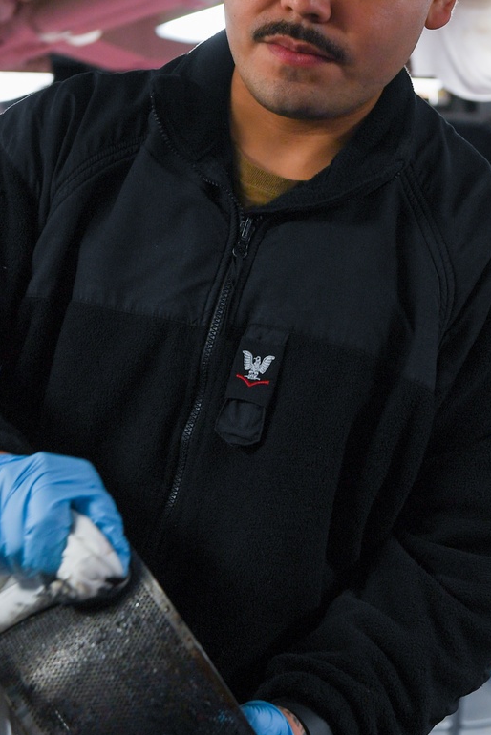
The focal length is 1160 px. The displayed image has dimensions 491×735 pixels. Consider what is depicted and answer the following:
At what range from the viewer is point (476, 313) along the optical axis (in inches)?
47.8

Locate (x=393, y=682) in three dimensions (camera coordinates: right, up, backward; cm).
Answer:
(14, -31, -114)

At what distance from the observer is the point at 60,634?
34.2 inches

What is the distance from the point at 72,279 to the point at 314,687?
1.60 ft

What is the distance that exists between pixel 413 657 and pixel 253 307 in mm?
381

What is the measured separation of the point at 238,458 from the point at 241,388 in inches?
2.8

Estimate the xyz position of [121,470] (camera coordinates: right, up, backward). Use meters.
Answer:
(-0.13, -0.10, -1.18)

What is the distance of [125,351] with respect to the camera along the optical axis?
1.18 meters

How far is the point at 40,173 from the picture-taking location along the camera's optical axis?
1.24 m

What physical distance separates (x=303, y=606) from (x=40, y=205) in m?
0.51

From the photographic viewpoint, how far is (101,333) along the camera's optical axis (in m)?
1.19

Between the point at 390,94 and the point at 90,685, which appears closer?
the point at 90,685

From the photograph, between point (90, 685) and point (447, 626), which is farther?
point (447, 626)

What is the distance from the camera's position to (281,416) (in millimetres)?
1163

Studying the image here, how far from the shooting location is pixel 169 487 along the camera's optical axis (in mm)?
1174

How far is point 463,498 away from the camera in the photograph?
47.9 inches

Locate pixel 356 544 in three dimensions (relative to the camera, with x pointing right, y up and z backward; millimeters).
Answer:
(117, -187, -1233)

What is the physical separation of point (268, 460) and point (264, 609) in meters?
0.15

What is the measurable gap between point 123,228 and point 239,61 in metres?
0.21

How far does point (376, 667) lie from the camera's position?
1.13m
